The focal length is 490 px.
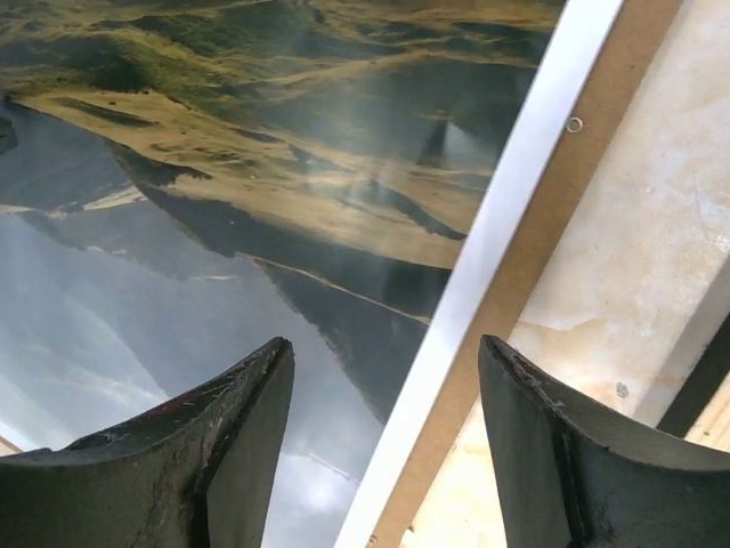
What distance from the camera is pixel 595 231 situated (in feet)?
0.468

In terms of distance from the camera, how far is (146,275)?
8.65 inches

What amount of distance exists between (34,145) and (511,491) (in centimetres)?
23.1

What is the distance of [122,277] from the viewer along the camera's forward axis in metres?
0.226

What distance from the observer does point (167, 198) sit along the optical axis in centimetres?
20.1

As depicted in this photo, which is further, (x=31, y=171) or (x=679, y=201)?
(x=31, y=171)

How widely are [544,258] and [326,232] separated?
0.246 ft

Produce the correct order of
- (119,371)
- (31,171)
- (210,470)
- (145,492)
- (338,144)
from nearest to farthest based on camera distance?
1. (145,492)
2. (210,470)
3. (338,144)
4. (31,171)
5. (119,371)

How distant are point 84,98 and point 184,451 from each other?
0.587ft

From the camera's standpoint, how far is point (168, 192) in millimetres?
200

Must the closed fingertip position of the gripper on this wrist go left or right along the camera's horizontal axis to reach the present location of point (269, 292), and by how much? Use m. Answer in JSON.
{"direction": "left", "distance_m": 0.043}

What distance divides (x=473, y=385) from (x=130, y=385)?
6.73 inches

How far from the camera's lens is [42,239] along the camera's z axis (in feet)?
0.781

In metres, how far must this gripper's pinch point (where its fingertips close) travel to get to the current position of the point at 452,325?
0.032

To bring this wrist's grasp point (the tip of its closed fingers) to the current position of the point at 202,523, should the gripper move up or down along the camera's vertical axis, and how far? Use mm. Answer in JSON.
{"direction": "down", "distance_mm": 18}

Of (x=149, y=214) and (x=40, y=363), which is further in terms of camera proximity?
(x=40, y=363)

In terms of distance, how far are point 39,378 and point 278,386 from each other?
0.702 feet

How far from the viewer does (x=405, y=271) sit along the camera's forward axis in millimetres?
169

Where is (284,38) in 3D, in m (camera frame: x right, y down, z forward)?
(-0.025, -0.075, 0.160)

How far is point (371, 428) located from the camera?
0.197 m

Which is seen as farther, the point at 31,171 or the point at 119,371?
the point at 119,371

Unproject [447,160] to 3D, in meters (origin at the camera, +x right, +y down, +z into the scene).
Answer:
(0.026, -0.035, 0.150)

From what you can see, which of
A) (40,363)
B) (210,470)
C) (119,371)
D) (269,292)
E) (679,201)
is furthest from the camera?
(40,363)

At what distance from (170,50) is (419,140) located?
96 mm

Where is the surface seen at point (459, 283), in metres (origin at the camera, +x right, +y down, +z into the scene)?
(0.031, 0.003, 0.162)

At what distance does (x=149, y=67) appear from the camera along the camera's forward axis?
0.184 m

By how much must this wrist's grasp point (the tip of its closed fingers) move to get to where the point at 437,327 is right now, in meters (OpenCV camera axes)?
(0.019, -0.003, 0.023)
